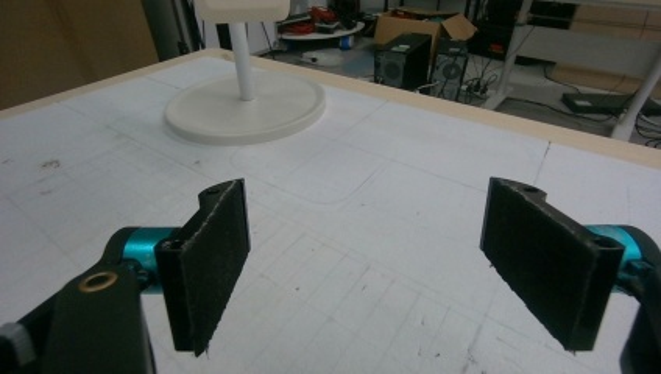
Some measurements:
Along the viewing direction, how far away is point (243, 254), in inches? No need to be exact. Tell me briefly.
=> Point (243, 254) sits 4 inches from the camera.
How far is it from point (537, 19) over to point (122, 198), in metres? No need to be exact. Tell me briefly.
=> The estimated distance from point (122, 198) to point (537, 19) is 2.47 metres.
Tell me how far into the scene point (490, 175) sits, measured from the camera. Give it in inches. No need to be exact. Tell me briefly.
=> Measured from the camera, point (490, 175) is 13 inches away.
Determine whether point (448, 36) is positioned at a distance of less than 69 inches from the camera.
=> no
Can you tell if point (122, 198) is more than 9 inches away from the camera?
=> yes
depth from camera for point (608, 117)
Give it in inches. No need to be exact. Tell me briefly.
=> Relative to the camera, point (608, 117) sits at a depth of 70 inches.
